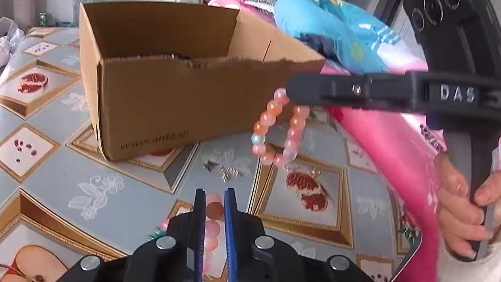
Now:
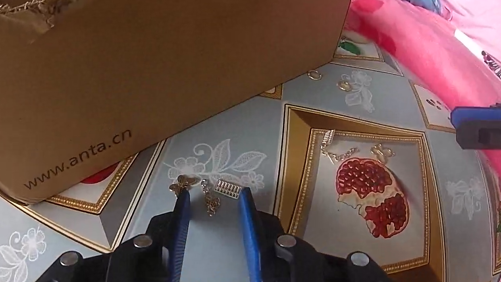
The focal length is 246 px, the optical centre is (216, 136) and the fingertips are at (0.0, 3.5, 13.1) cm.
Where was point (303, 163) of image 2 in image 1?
[270, 168]
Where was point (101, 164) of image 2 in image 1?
[162, 147]
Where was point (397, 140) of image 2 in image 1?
[326, 168]
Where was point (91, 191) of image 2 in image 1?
[156, 159]
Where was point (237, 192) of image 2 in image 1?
[237, 173]
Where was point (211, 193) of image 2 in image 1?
[225, 171]
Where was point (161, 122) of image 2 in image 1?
[202, 132]
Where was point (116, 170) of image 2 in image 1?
[172, 152]
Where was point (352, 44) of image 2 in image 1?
[311, 111]
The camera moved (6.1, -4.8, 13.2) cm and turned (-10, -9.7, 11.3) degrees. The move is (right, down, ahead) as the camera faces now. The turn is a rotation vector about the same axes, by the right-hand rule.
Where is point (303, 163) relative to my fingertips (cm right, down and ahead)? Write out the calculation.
Same point in image 1: (270, 168)
Lens distortion: small
Corrected for the turn = (270, 168) rotated by (10, 9.7, -11.3) degrees = (317, 110)
Shift in y = 110 − 163 = -53 px
Pixels from centre = 110 − 136 = -26 px
Depth = (focal length × move down − pixels from centre × move ahead) ÷ shift = (246 × (-4.8) − (-26) × 13.2) ÷ (-53) = (-1180.8 − (-343.2)) ÷ (-53) = -837.6 ÷ (-53) = 15.8 cm
Right of the camera ≈ 5.9 cm
Down from the camera ≈ 1.8 cm
From the fingertips = (right, down, depth) − fingertips = (5.9, 1.8, 15.8) − (0.0, 3.5, 13.1) = (5.9, -1.7, 2.7) cm
Between the fingers? no
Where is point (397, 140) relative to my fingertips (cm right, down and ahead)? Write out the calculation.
Same point in image 1: (326, 168)
Lens distortion: noticeable, but triangulation still works here
Corrected for the turn = (326, 168) rotated by (10, 9.7, -11.3) degrees = (381, 97)
Shift in y = 97 − 140 = -43 px
Pixels from centre = 97 − 136 = -39 px
Depth = (focal length × move down − pixels from centre × move ahead) ÷ shift = (246 × (-4.8) − (-39) × 13.2) ÷ (-43) = (-1180.8 − (-514.8)) ÷ (-43) = -666 ÷ (-43) = 15.5 cm
Right of the camera ≈ 14.3 cm
Down from the camera ≈ 0.3 cm
From the fingertips = (right, down, depth) − fingertips = (14.3, 0.3, 15.5) − (0.0, 3.5, 13.1) = (14.3, -3.2, 2.4) cm
Between the fingers? no
